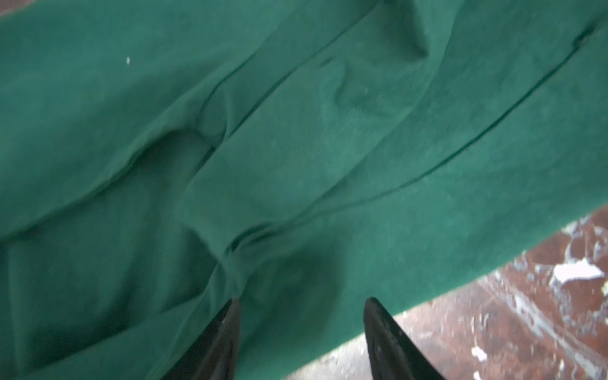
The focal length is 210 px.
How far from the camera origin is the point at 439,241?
11.9cm

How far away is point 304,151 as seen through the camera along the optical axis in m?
0.113

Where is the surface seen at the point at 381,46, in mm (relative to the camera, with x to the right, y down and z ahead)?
(41, -71, 113)

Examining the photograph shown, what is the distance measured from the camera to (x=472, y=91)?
0.368 feet

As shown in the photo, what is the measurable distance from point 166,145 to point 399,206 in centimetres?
13.7

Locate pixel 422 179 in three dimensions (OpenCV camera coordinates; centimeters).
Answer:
(6.5, -0.5, 11.8)

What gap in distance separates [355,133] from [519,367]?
15.9 cm

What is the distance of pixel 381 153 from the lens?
0.117m

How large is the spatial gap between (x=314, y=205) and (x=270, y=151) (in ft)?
0.119

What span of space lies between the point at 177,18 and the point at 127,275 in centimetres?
14.1

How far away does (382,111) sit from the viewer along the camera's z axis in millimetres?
112

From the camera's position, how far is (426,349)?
12.8 centimetres

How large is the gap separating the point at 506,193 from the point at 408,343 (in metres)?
0.096

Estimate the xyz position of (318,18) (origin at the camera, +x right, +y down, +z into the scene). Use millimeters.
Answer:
(8, -91, 121)

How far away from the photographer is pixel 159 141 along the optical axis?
0.408 feet

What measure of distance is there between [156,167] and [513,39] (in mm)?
201

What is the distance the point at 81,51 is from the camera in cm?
12.6

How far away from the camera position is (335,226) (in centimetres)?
12.0
